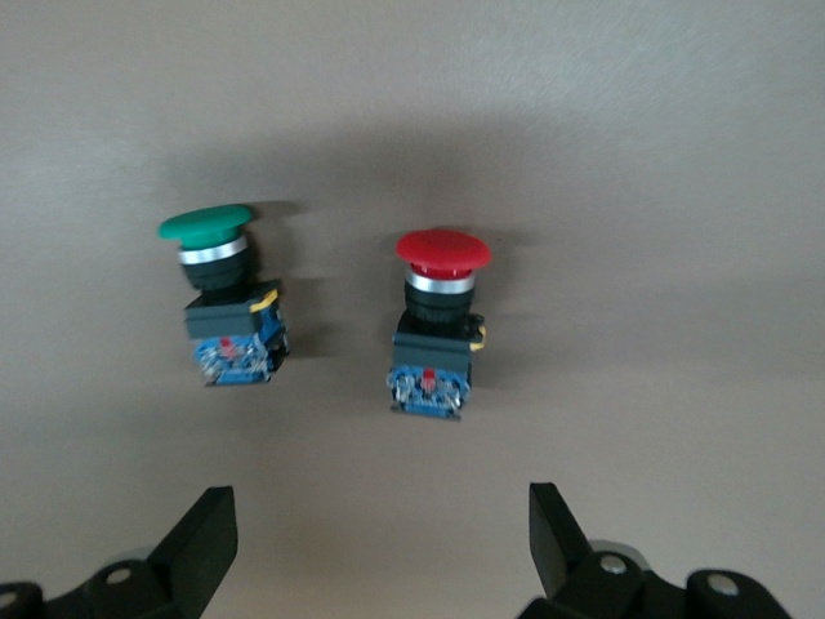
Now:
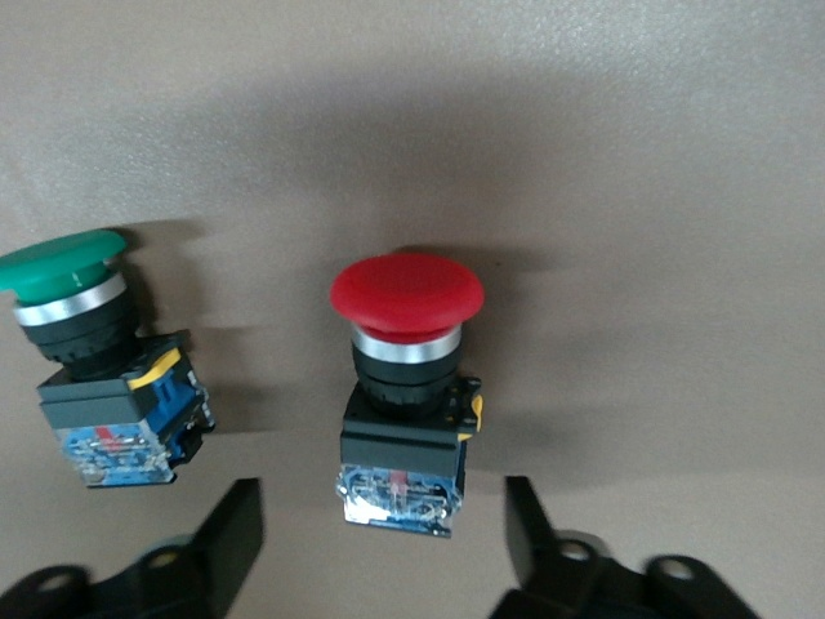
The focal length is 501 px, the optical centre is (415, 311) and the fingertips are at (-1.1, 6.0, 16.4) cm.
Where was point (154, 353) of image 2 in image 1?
[261, 291]
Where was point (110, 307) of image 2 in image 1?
[239, 256]
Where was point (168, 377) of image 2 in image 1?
[268, 309]
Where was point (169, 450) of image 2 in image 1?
[268, 359]
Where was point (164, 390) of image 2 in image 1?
[265, 317]
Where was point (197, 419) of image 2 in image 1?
[280, 345]
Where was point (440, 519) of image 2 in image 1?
[455, 406]
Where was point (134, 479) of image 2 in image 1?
[241, 379]
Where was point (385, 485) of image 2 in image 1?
[419, 381]
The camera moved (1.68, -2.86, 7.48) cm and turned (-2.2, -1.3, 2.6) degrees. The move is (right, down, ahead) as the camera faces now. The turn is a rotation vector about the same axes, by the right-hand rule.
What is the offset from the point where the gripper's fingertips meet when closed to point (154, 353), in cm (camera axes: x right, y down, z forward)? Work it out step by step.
Match in image 1: (261, 291)
Lens distortion: small
With the camera's turn undone = (261, 291) rotated by (2.2, 1.3, -2.6) degrees = (272, 279)
Shift in x = 272 - 154 = 118 px
Pixels from centre = 272 - 415 = -143 px
Depth = (focal length · move right - pixels from centre · move ahead) / shift = (501 · 1.68 - (-143) · 7.48) / 118 = (841.68 - (-1069.64)) / 118 = 1911.32 / 118 = 16.2 cm
Right of the camera = (x - centre x) · depth / focal length = (154 - 415) · 16.2 / 501 = -8.4 cm
Down from the camera = (y - centre y) · depth / focal length = (353 - 311) · 16.2 / 501 = 1.4 cm
Offset = (right, down, depth) - fingertips = (-8.4, 1.4, 16.2) - (-1.1, 6.0, 16.4) = (-7.3, -4.6, -0.2) cm
Between the fingers? no
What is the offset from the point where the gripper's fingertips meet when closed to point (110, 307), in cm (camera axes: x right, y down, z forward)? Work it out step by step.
Match in image 1: (239, 256)
Lens distortion: small
With the camera's turn undone = (239, 256) rotated by (2.2, 1.3, -2.6) degrees = (248, 245)
Shift in x = 248 - 110 = 138 px
Pixels from centre = 248 - 415 = -167 px
Depth = (focal length · move right - pixels from centre · move ahead) / shift = (501 · 1.68 - (-167) · 7.48) / 138 = (841.68 - (-1249.16)) / 138 = 2090.84 / 138 = 15.2 cm
Right of the camera = (x - centre x) · depth / focal length = (110 - 415) · 15.2 / 501 = -9.3 cm
Down from the camera = (y - centre y) · depth / focal length = (307 - 311) · 15.2 / 501 = -0.1 cm
Offset = (right, down, depth) - fingertips = (-9.3, -0.1, 15.2) - (-1.1, 6.0, 16.4) = (-8.2, -6.1, -1.2) cm
Between the fingers? no
